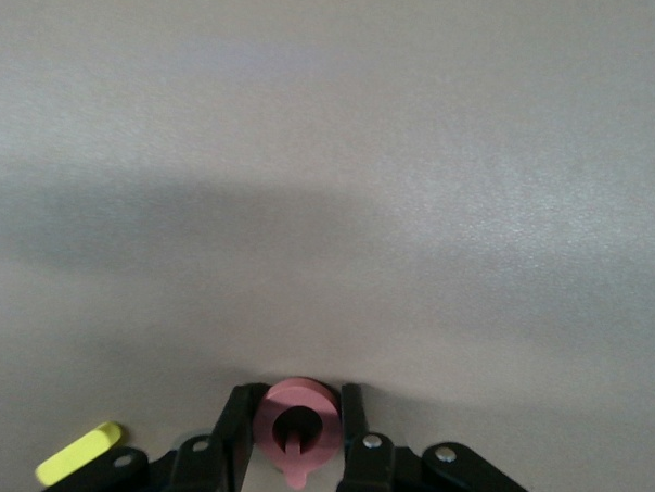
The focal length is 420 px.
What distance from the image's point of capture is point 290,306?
0.155 m

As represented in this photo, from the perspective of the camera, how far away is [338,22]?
5.84 inches

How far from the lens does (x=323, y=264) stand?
15.3 cm

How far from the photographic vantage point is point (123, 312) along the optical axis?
0.156 metres

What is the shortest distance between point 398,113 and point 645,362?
0.128m

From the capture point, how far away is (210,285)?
155mm

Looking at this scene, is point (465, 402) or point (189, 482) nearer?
point (189, 482)

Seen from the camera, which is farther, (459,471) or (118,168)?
(118,168)

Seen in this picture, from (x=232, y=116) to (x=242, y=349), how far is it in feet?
0.279

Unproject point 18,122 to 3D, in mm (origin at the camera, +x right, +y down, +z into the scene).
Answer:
(-114, -46, 154)

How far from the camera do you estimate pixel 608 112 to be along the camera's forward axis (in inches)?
5.81

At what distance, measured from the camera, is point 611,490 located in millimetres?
156

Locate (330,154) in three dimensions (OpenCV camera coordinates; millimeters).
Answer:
(1, -33, 151)

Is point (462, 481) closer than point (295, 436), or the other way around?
point (462, 481)

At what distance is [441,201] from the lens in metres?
0.151

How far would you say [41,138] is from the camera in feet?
0.504

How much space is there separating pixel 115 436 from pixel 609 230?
0.197 metres

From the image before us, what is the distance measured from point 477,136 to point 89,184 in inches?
5.60

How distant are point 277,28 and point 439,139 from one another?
0.229 ft

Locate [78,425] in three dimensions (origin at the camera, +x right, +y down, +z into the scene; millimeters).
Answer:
(-97, 69, 160)

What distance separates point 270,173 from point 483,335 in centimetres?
9.7
